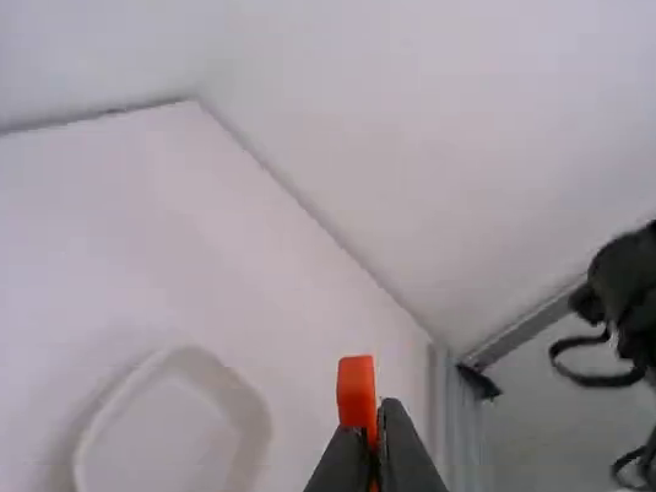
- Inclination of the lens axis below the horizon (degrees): 23°
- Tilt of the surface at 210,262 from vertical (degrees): 90°
